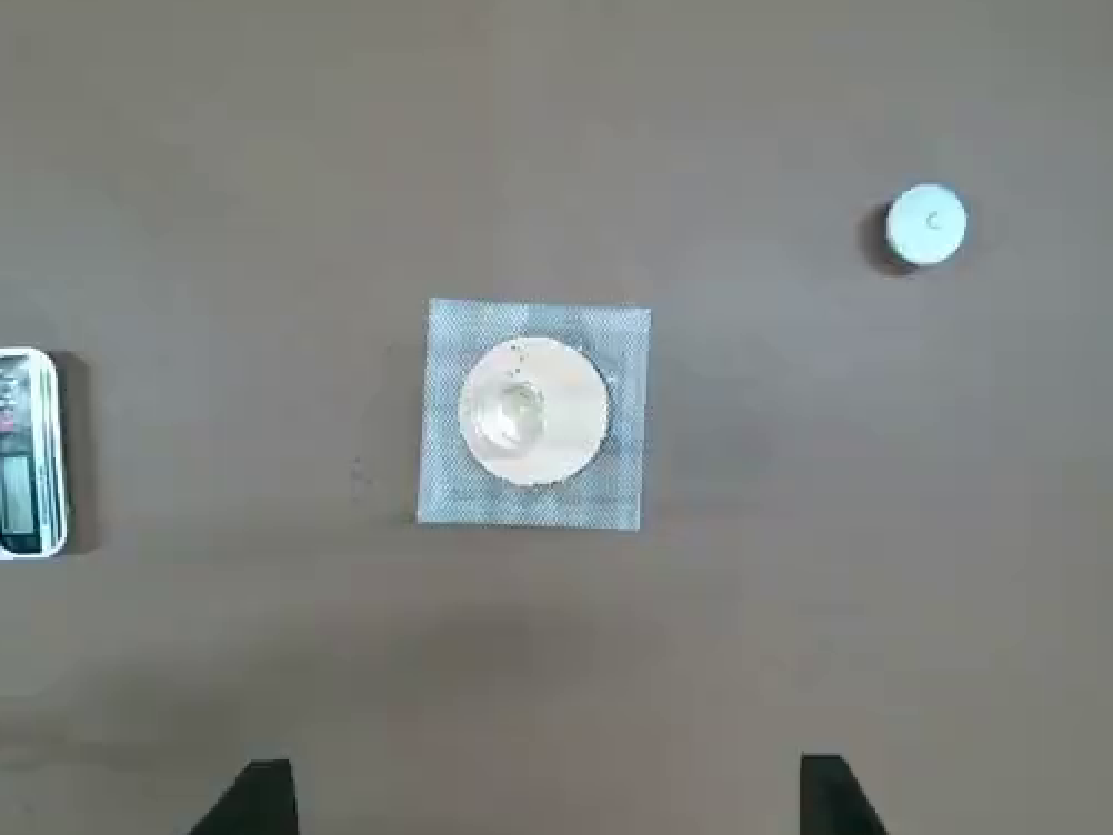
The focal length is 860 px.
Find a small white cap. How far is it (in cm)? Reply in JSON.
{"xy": [927, 218], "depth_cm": 56.2}
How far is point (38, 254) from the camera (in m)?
0.61
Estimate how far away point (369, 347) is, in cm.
60.6
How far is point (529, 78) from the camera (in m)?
0.59
